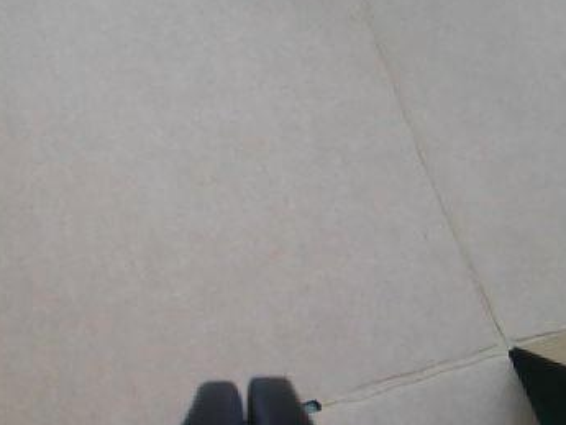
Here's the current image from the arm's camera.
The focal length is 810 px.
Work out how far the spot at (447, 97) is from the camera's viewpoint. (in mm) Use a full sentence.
The spot at (447, 97) appears at a camera distance of 282mm.
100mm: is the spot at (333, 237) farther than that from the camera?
Yes
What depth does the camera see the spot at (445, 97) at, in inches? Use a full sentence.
The z-distance from the camera to the spot at (445, 97) is 11.1in.
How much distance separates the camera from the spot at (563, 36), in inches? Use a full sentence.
The distance from the camera to the spot at (563, 36) is 11.8in.
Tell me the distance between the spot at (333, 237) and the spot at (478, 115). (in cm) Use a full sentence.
The distance of the spot at (333, 237) from the spot at (478, 115) is about 7.0cm.
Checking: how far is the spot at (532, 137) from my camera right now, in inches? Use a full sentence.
The distance from the camera to the spot at (532, 137) is 11.0in.
